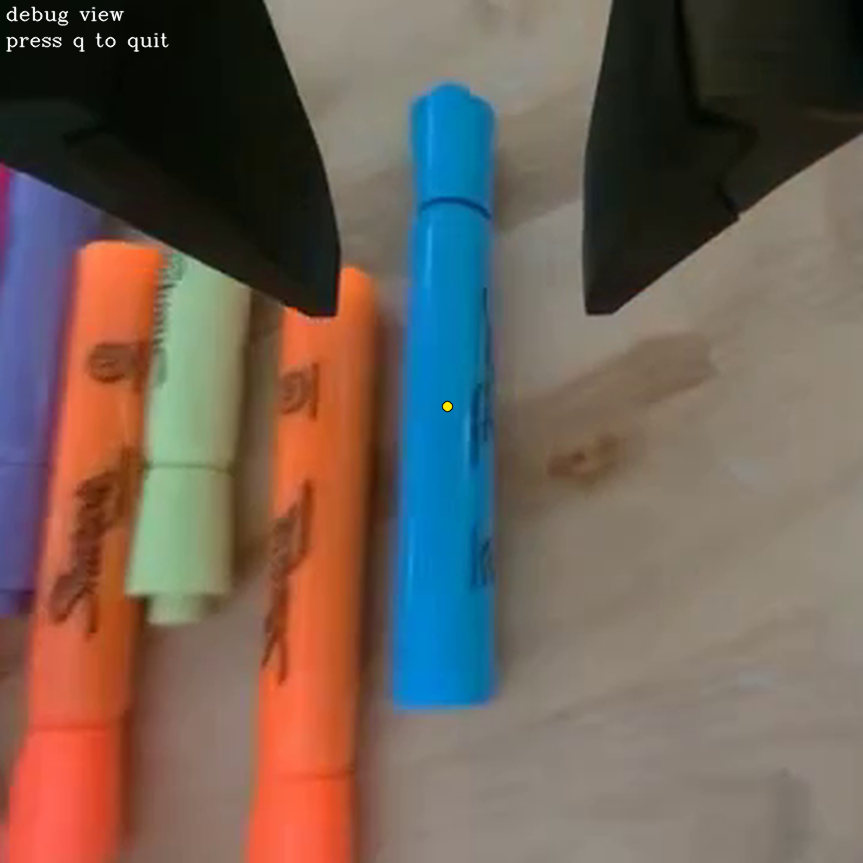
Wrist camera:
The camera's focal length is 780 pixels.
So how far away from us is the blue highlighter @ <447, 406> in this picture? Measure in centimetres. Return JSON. {"value_cm": 14.7}
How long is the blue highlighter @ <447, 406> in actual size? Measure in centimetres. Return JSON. {"value_cm": 12.5}
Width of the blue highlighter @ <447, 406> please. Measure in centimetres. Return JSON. {"value_cm": 1.8}
